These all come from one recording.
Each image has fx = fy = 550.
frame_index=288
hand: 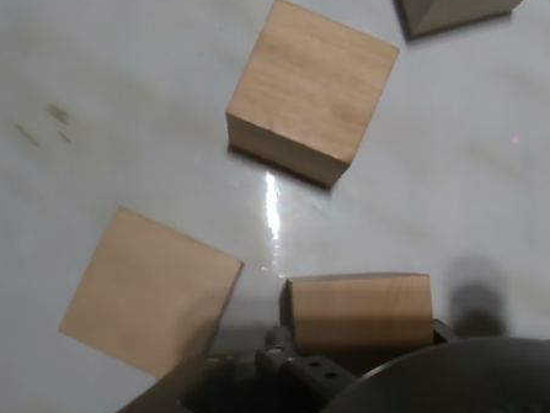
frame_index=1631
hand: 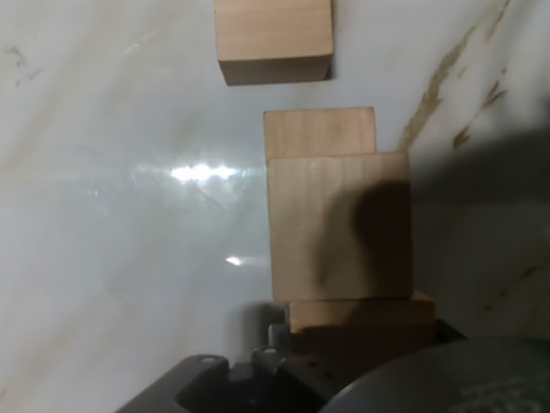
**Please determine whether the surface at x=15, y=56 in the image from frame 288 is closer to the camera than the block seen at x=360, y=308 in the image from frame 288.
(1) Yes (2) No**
(2)

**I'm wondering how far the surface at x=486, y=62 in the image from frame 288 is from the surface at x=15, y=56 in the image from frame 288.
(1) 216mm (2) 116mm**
(1)

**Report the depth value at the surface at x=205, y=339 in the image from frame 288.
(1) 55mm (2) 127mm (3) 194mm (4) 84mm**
(3)

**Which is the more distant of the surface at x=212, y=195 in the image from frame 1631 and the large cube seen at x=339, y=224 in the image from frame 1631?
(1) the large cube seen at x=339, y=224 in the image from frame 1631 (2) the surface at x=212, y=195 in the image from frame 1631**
(2)

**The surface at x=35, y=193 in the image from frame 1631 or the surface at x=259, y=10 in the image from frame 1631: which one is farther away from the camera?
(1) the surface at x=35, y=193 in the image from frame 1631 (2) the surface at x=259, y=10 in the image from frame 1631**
(1)

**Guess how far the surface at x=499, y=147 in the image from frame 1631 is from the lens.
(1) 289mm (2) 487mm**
(1)

